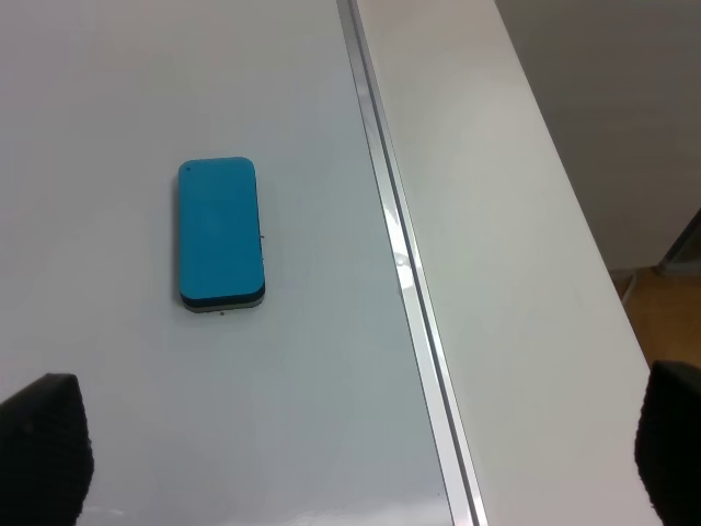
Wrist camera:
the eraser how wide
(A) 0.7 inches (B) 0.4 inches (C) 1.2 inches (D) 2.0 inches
(D)
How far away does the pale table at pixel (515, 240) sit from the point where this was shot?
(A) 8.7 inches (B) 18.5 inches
(B)
